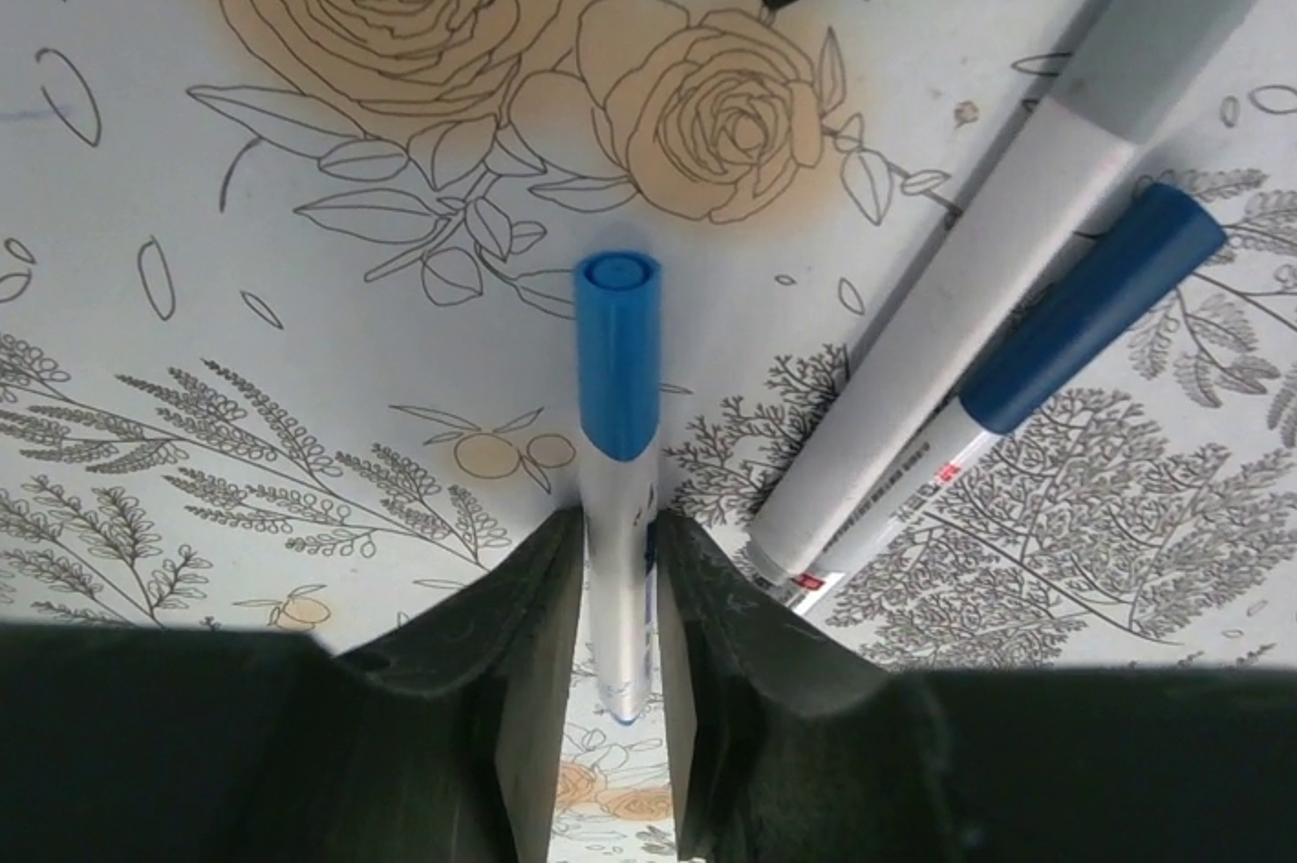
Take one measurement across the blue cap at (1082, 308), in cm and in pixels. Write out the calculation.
Actual size ~ 1.1 cm
Edge pixels: (1058, 284), (1113, 339)
Size in pixels = sqrt((1113 - 1058)**2 + (339 - 284)**2) = 78 px
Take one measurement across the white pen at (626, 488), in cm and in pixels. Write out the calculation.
Actual size ~ 1.3 cm
Edge pixels: (580, 488), (657, 488)
Size in pixels = 657 - 580 = 77 px
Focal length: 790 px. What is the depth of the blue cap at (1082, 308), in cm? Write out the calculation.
Distance from the camera = focal length * actual size / size in pixels = 790 * 1.1 / 78 = 11.1 cm
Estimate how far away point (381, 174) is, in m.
0.099
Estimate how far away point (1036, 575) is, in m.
0.177
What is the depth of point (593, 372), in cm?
11.5
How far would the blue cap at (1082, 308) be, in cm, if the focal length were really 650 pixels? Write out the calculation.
Distance from the camera = focal length * actual size / size in pixels = 650 * 1.1 / 78 = 9.2 cm
